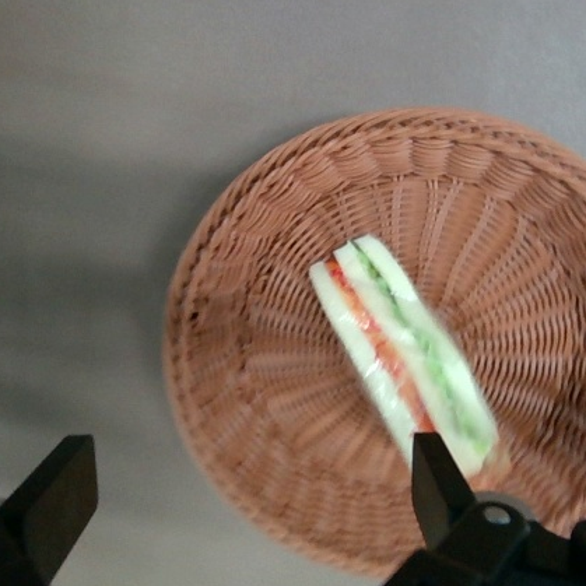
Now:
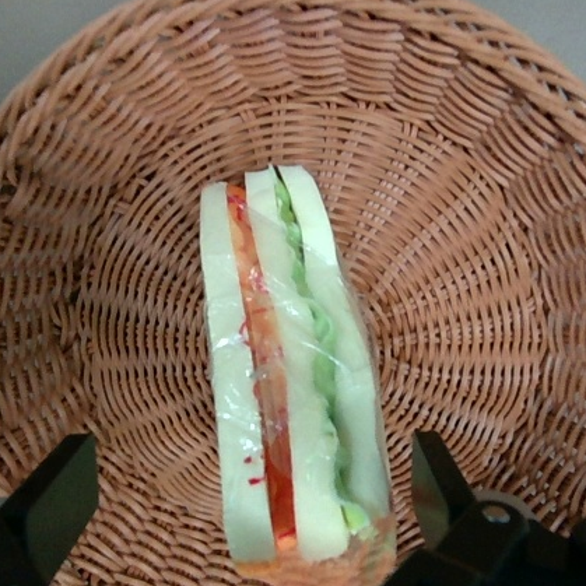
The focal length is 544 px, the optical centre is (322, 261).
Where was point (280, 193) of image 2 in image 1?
[362, 260]
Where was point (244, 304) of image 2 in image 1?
[369, 343]
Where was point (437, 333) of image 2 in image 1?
[495, 312]
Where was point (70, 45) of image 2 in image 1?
[208, 218]
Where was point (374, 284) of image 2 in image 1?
[441, 293]
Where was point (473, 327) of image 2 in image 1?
[519, 301]
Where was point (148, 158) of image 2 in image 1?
[264, 259]
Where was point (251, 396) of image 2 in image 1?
[398, 397]
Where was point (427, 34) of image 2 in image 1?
[427, 137]
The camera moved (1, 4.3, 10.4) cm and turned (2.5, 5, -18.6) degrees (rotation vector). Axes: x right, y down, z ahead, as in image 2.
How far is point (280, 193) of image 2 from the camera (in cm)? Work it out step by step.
In image 1: (362, 260)
Lens distortion: small
Corrected for the turn = (362, 260) rotated by (-2.5, -5, 18.6) degrees = (310, 288)
Parallax in y = 288 - 193 = 95 px
Pixels from centre = 288 - 261 = 27 px
Depth = (focal length × move down - pixels from centre × move ahead) / parallax = (544 × 4.3 - 27 × 10.4) / 95 = (2339.2 - 280.8) / 95 = 2058.4 / 95 = 21.7 cm
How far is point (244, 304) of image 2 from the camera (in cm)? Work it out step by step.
In image 1: (369, 343)
Lens distortion: small
Corrected for the turn = (369, 343) rotated by (-2.5, -5, 18.6) degrees = (290, 370)
Parallax in y = 370 - 304 = 66 px
Pixels from centre = 370 - 261 = 109 px
Depth = (focal length × move down - pixels from centre × move ahead) / parallax = (544 × 4.3 - 109 × 10.4) / 66 = (2339.2 - 1133.6) / 66 = 1205.6 / 66 = 18.3 cm
